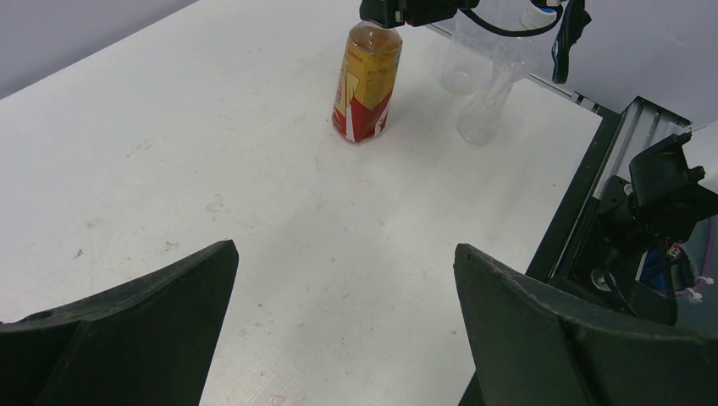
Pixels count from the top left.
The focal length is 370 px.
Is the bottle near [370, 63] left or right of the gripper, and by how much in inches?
right by 0.7 in
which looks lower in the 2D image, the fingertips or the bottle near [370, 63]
the fingertips
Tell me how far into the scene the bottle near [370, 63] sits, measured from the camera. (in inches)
16.3 in
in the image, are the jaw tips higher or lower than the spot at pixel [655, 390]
higher
